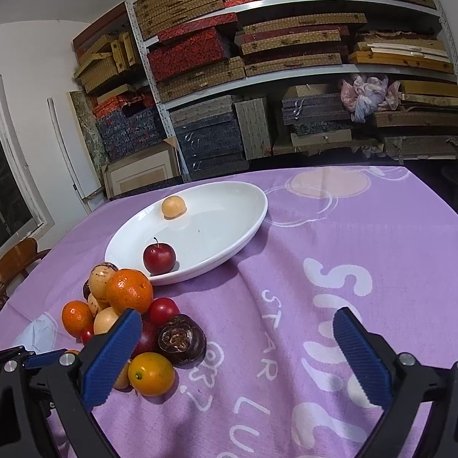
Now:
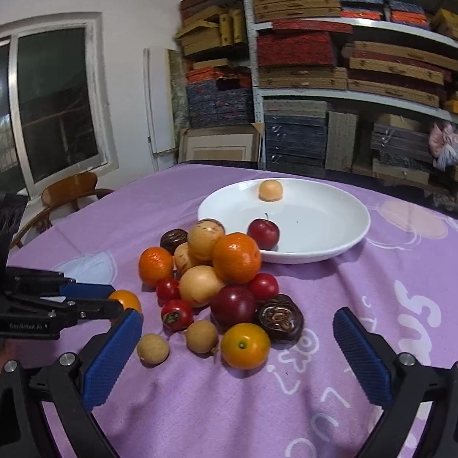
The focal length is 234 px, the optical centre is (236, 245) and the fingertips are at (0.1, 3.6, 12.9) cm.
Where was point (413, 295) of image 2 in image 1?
[331, 268]
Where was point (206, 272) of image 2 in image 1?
[109, 314]
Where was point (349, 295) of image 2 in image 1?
[251, 293]
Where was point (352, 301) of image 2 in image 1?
[254, 299]
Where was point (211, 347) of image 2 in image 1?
[128, 381]
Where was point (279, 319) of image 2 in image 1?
[175, 341]
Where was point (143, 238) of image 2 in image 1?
[74, 290]
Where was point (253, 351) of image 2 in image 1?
[151, 378]
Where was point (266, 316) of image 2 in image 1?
[164, 341]
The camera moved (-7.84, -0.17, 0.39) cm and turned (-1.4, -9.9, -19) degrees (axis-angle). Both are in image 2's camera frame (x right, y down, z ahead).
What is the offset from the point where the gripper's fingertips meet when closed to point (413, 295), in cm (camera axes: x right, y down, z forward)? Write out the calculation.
Same point in image 1: (331, 268)
Lens distortion: too large to triangulate
Estimated depth ~ 20.8 cm
Right of the camera ~ 20.4 cm
Down from the camera ~ 5.8 cm
Offset = (right, down, depth) - fingertips = (20.4, 5.8, 20.8) - (0.1, 3.6, 12.9) = (20.3, 2.2, 7.9) cm
Is that point where the fingertips would close? no
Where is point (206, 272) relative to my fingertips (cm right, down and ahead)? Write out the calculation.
Same point in image 1: (109, 314)
Lens distortion: too large to triangulate
Estimated depth ~ 22.0 cm
Right of the camera = (x - centre x) * depth / focal length = (206 - 236) * 22.0 / 234 = -2.8 cm
Down from the camera = (y - centre y) * depth / focal length = (272 - 245) * 22.0 / 234 = 2.5 cm
Offset = (right, down, depth) - fingertips = (-2.8, 2.5, 22.0) - (0.1, 3.6, 12.9) = (-2.9, -1.1, 9.1) cm
Is that point where the fingertips would close? no
